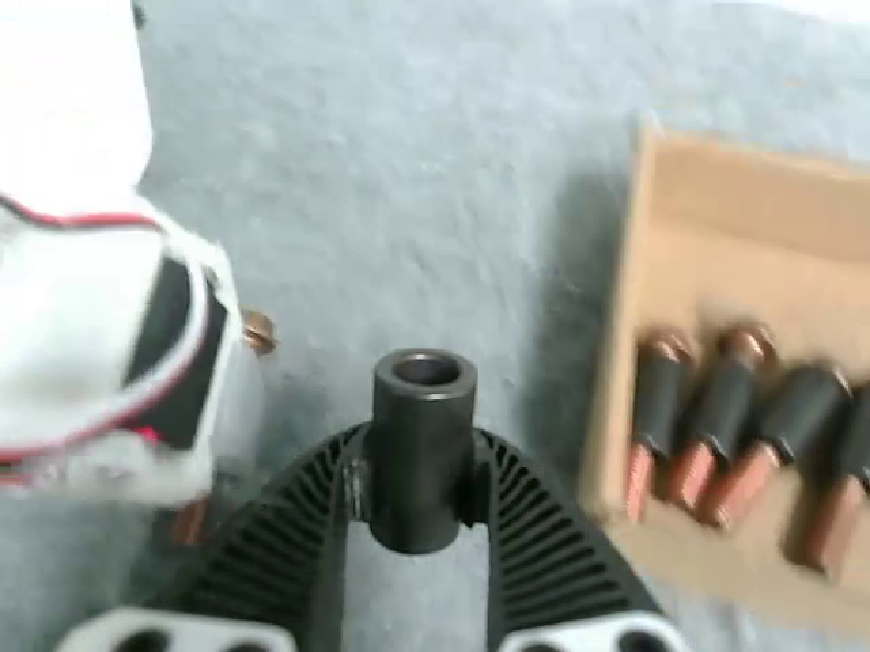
Q1. Which would the camera see as farther away: the box or the black sleeve?
A1. the box

Q2. Need to know how long the black sleeve is before moving on. Use mm.
A2. 39 mm

Q3. the black sleeve, width
Use mm.
A3. 21 mm

Q4. How distant is the box at (707, 204) from the black sleeve at (423, 440)? Use mm.
A4. 190 mm

